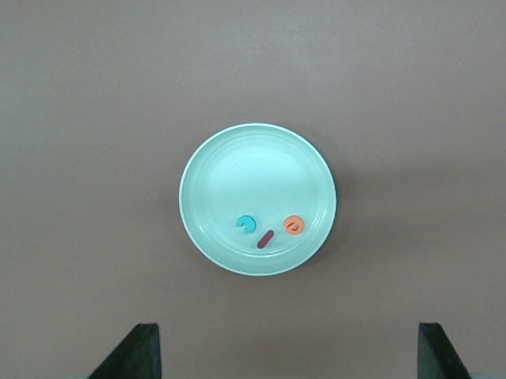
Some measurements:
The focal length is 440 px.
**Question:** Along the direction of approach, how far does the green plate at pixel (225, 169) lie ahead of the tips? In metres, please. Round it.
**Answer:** 0.40 m

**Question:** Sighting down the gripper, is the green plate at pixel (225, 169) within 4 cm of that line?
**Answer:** no

